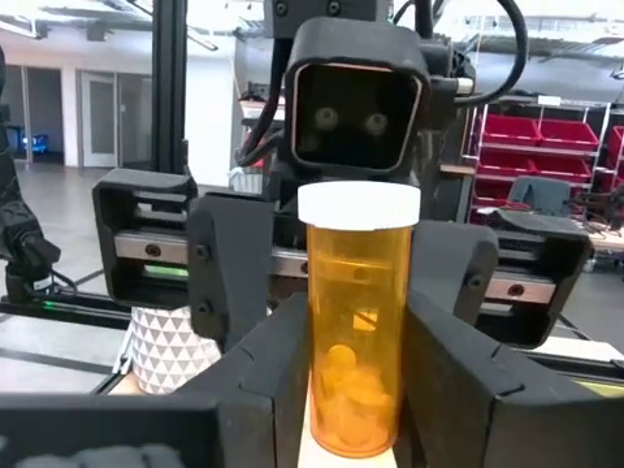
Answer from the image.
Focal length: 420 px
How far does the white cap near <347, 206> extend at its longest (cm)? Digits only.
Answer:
2.5
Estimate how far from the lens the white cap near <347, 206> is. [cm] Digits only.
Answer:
8.5
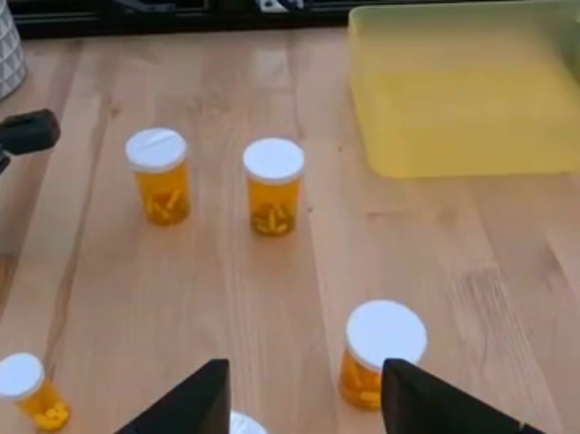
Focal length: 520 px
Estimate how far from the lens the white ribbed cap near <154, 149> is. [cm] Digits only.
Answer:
38.5
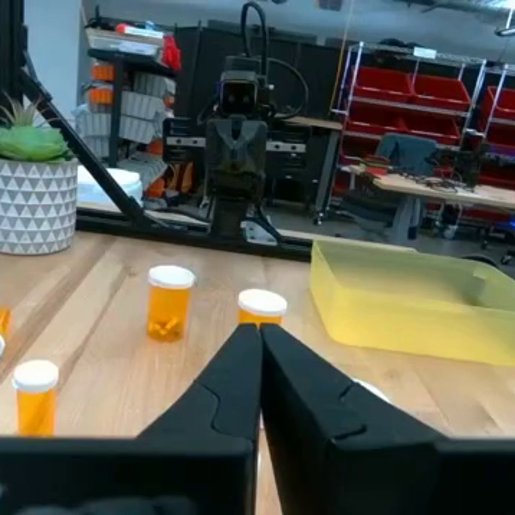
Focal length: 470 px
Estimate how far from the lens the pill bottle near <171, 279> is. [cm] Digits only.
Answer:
45.3
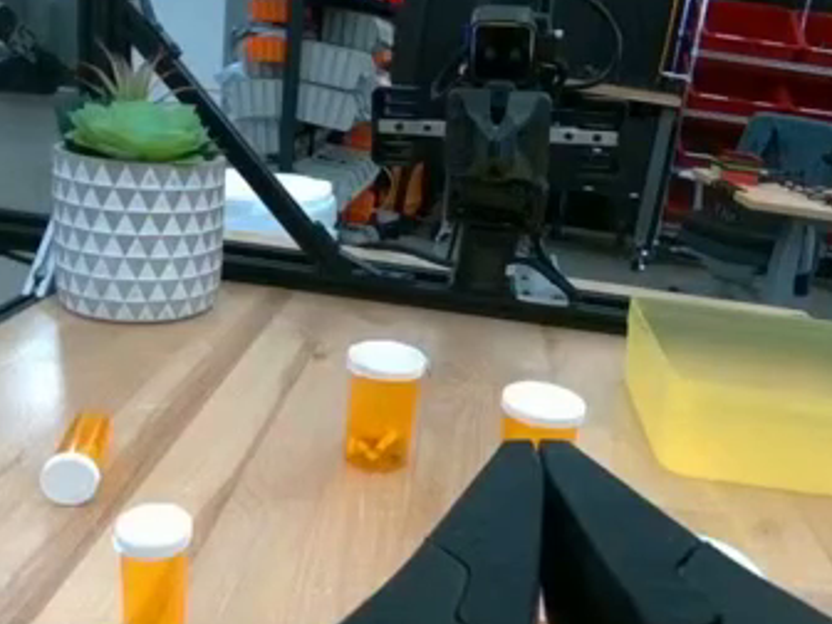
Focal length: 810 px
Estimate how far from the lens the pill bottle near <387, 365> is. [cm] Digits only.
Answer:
45.3
